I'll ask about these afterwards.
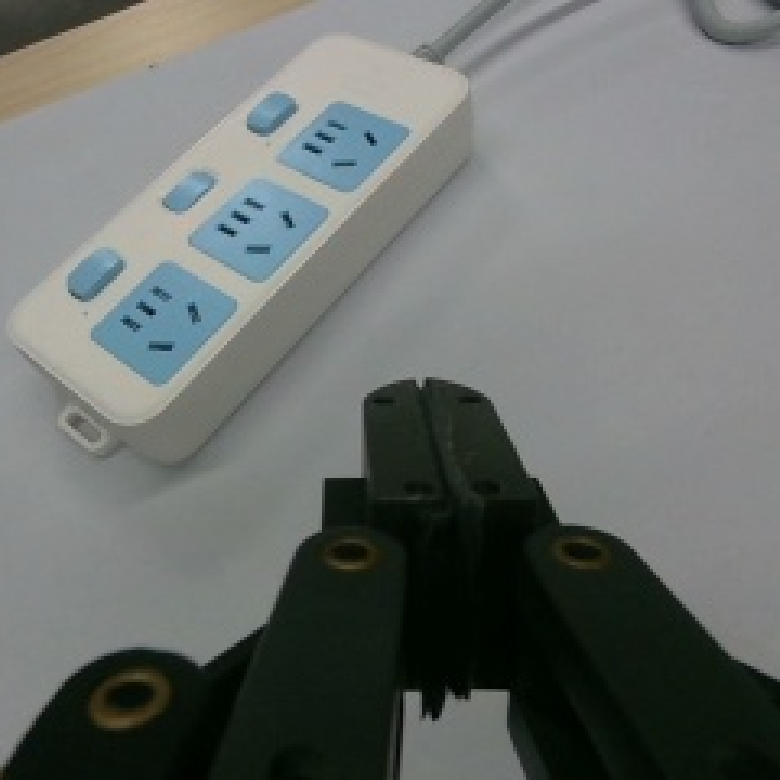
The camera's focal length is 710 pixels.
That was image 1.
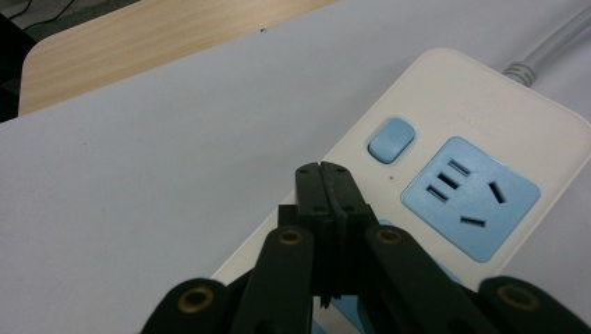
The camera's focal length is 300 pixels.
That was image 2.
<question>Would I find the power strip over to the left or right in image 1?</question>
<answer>left</answer>
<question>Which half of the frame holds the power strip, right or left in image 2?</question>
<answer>right</answer>
